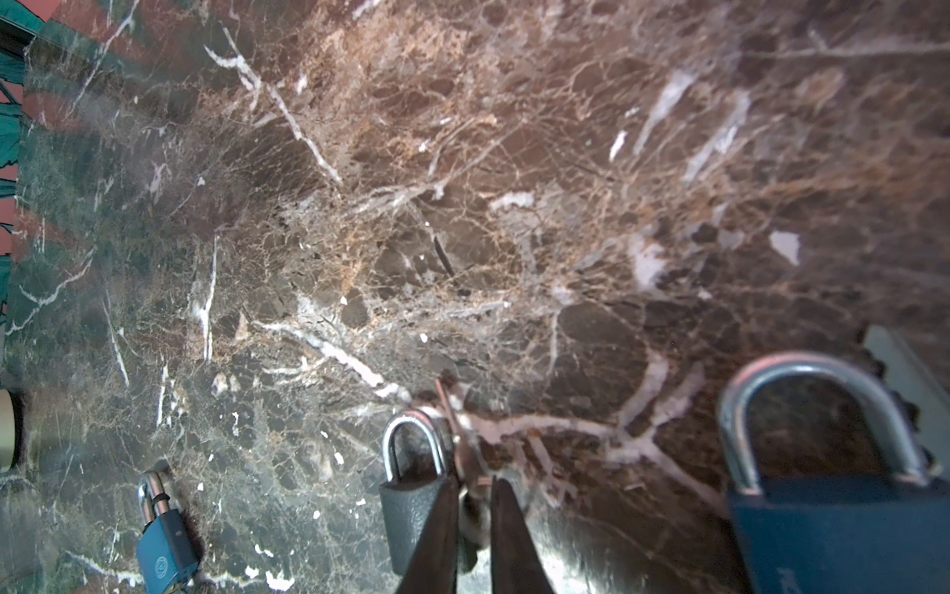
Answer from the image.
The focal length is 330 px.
(1) Measured from the blue padlock at (842, 535), is the shackle at (773, 370) up or down in the camera frame? Format: JSON
Solution: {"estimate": "up"}
(2) Is my hand over to the left of the shackle at (773, 370)? Format: JSON
Solution: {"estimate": true}
(3) Looking at this shot, are the fingertips on the left side of the blue padlock at (842, 535)? Format: JSON
Solution: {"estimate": true}
